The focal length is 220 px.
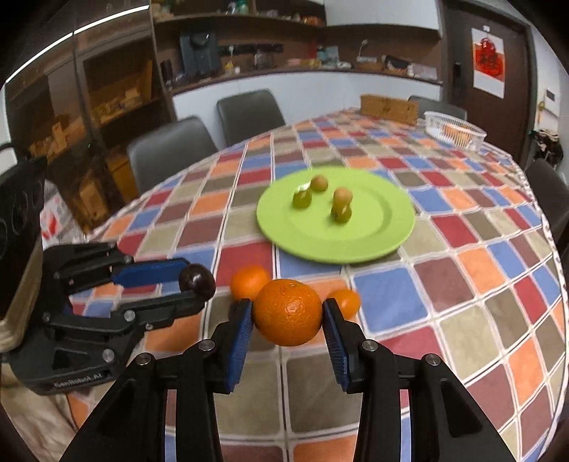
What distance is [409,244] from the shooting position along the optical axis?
248mm

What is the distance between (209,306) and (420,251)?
255mm

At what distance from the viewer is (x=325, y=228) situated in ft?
0.917

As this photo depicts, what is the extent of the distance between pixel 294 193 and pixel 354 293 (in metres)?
0.179

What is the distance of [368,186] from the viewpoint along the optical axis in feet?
1.080

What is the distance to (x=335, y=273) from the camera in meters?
0.232

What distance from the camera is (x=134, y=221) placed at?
0.370m

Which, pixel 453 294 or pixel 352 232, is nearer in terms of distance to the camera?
pixel 453 294

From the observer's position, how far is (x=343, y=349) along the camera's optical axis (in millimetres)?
79

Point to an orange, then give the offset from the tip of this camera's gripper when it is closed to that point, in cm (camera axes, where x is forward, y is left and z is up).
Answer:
(287, 312), offset (-2.1, 0.1, 0.2)

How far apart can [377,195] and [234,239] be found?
0.222 m

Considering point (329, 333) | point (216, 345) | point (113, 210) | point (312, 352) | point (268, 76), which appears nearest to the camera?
point (216, 345)

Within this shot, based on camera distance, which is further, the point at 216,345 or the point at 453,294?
the point at 453,294

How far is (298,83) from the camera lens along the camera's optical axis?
4.058 feet

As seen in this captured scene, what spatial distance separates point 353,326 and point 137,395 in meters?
0.094

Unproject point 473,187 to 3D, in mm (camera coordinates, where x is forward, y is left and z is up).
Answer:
(339, -403, 126)

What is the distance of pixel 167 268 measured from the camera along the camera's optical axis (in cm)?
13.8

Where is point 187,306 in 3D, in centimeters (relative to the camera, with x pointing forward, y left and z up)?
(12.0, 6.1, -3.8)
